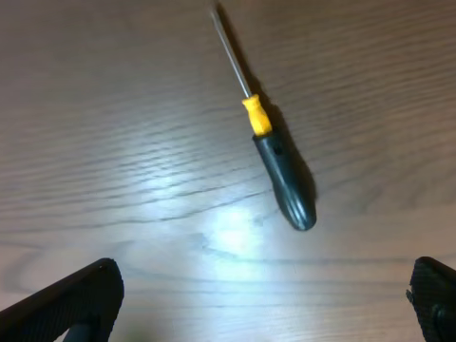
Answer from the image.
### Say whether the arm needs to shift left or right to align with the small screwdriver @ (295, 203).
Right.

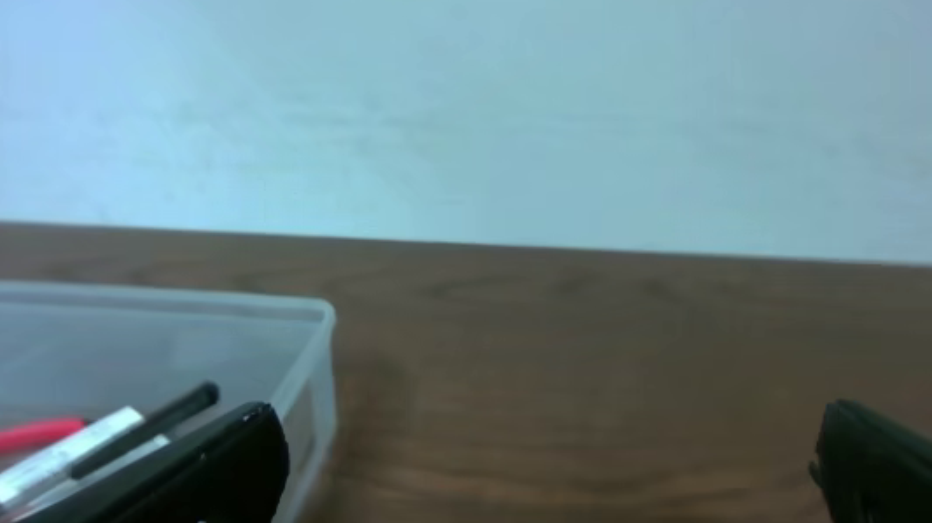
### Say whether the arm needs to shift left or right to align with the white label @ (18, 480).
Left.

